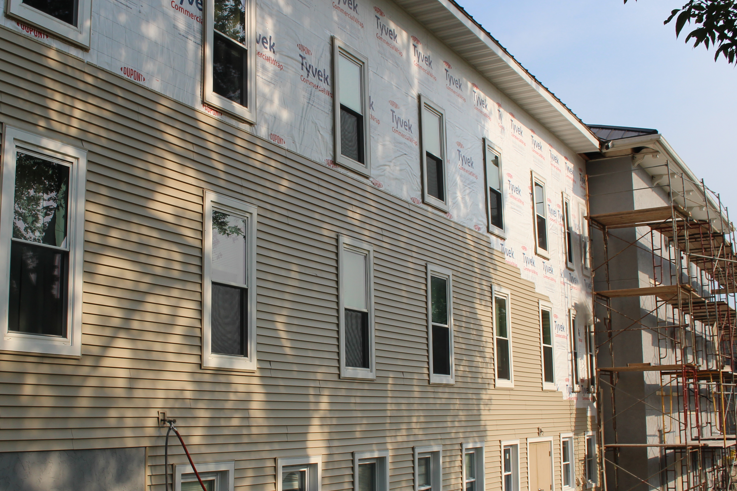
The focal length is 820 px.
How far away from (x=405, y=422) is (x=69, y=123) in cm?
828

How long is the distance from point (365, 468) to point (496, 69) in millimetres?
10547

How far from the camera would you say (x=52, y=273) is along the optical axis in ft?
26.8

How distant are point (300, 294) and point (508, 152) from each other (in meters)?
10.3

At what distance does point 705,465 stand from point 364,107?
22.5 meters

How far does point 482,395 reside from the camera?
17.6m

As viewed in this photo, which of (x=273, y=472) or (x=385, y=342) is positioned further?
(x=385, y=342)

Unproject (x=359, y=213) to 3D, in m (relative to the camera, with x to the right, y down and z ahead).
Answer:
(-0.16, -0.53, 13.83)

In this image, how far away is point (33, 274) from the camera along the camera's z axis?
7969 mm

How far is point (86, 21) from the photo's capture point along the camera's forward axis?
8.89 meters

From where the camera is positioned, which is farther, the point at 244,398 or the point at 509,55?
the point at 509,55

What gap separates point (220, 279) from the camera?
34.4ft

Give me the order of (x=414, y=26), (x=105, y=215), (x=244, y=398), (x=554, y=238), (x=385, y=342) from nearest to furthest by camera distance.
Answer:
(x=105, y=215), (x=244, y=398), (x=385, y=342), (x=414, y=26), (x=554, y=238)

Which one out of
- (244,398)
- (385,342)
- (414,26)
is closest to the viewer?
(244,398)

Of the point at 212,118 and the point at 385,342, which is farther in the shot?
the point at 385,342

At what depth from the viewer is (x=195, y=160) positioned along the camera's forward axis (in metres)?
10.3

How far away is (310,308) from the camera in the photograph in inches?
480

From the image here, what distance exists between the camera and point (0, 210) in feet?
25.1

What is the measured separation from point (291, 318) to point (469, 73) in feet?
31.7

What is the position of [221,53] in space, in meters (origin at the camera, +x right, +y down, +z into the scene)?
(-1.99, -2.59, 11.07)

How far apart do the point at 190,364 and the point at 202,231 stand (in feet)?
5.50

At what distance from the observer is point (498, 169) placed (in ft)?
66.0

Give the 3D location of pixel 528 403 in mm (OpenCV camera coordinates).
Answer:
(3923, 3883, 20075)
